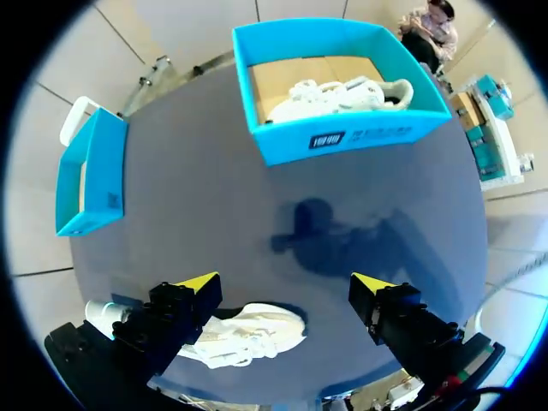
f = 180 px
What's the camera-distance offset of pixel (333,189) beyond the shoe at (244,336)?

10.3 cm

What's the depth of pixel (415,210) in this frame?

32.6 cm

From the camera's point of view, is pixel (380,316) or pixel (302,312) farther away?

pixel (302,312)

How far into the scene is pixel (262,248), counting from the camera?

32.7 cm

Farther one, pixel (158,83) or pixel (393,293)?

pixel (158,83)

